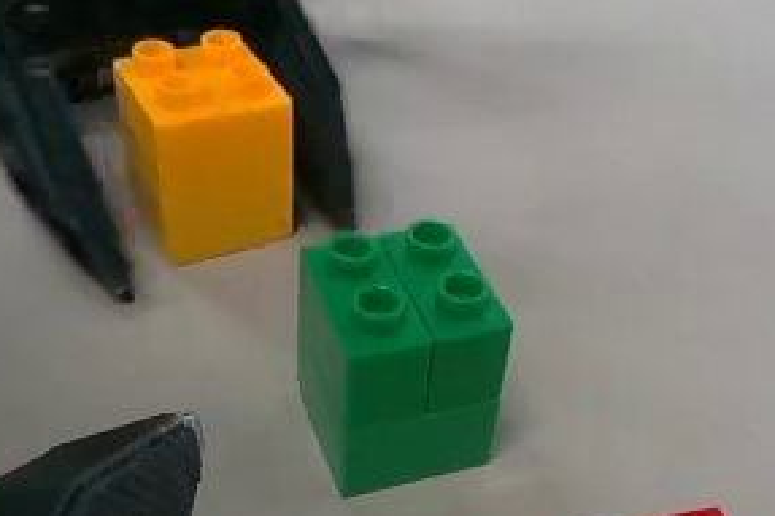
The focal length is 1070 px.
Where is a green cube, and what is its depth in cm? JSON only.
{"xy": [460, 309], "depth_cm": 18.1}
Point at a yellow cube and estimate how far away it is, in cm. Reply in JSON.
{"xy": [206, 114], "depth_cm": 21.7}
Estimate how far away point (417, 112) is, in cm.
28.8
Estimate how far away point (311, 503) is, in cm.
19.0
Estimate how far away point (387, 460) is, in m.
0.191
